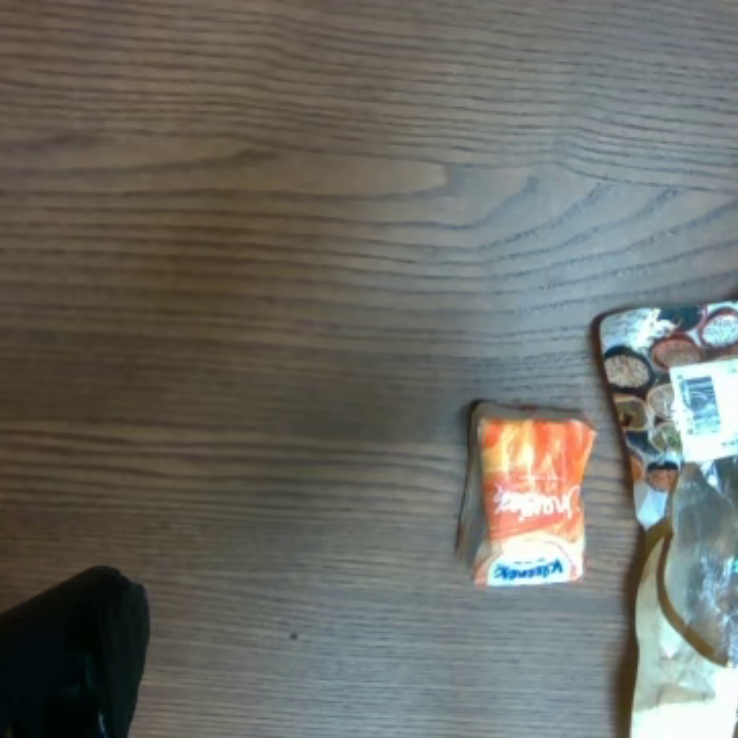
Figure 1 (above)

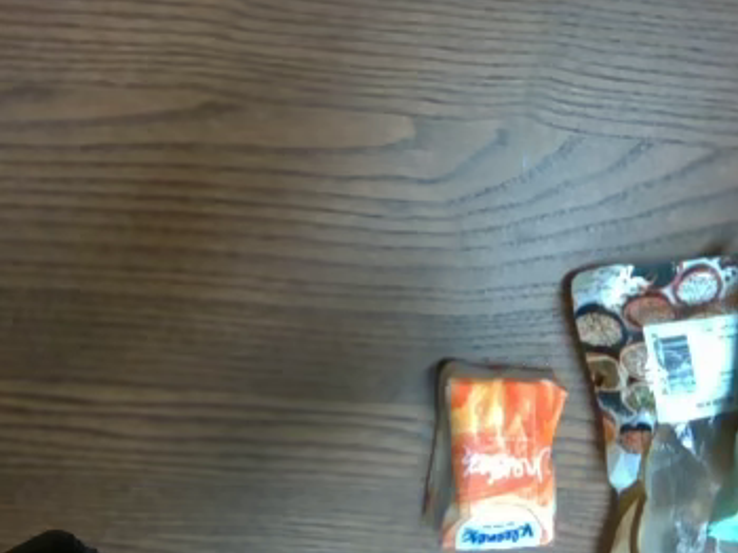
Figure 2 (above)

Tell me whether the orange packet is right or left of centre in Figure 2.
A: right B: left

A

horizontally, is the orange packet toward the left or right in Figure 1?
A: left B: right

B

